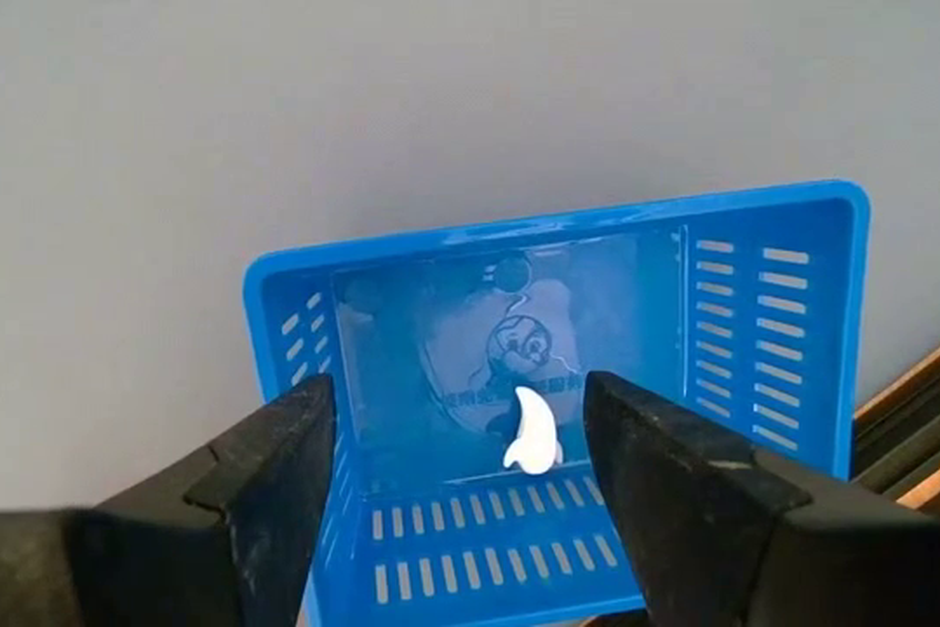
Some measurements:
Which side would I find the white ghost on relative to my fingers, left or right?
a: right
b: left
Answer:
a
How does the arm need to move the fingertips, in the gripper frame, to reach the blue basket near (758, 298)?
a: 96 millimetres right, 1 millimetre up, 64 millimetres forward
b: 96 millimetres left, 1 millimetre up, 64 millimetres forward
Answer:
a
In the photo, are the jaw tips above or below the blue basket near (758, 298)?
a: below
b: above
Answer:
a
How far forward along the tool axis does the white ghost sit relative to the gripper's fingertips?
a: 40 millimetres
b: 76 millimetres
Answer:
b
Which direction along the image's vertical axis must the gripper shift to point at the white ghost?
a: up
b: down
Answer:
b
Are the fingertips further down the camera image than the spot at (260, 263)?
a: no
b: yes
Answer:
b
